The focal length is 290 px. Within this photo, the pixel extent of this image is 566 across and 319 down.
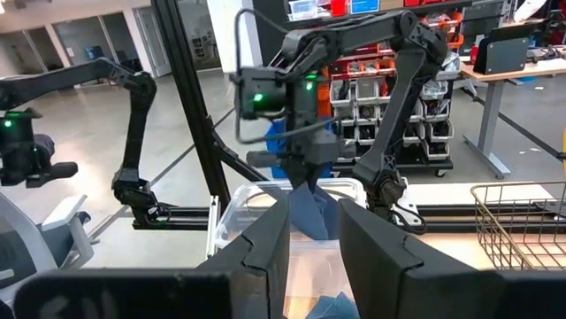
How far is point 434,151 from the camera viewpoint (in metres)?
2.20

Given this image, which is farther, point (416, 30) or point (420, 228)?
point (420, 228)

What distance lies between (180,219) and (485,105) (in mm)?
2453

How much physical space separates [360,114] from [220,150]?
1.79 metres

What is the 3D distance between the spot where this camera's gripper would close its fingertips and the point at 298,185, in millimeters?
344

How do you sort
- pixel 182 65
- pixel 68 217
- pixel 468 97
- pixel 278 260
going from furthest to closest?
pixel 468 97, pixel 68 217, pixel 182 65, pixel 278 260

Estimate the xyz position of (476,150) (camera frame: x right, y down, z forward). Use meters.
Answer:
(1.631, -0.096, 2.402)

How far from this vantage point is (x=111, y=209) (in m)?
2.45

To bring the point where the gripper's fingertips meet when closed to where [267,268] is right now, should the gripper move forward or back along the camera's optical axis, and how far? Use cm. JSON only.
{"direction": "back", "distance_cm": 5.0}

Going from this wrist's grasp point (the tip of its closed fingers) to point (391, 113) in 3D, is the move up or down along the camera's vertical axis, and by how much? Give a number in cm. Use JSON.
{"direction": "up", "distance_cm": 11.1}

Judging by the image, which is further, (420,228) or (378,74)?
(378,74)

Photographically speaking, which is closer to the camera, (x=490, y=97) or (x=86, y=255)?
(x=86, y=255)

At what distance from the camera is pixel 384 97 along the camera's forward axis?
210.5cm

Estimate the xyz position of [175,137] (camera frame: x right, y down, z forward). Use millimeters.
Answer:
(-1465, -320, 3841)

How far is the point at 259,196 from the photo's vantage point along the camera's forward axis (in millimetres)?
601

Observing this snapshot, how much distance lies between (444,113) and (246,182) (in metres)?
1.88

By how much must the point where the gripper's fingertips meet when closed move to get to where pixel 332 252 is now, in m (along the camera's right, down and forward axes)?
(0.063, 0.121, 0.328)

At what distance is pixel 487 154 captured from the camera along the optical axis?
228.1 cm

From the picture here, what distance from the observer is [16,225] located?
1057 millimetres

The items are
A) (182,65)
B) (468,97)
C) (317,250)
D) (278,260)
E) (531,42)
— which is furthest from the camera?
(468,97)

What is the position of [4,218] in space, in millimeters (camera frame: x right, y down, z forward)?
(-1022, 208, 1035)

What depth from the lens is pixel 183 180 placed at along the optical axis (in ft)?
9.16

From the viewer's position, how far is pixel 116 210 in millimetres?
2421

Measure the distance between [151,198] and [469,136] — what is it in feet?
9.43

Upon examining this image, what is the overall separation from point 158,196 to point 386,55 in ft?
7.31

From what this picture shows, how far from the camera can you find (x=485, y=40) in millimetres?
1772

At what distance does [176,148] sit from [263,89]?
3.37 meters
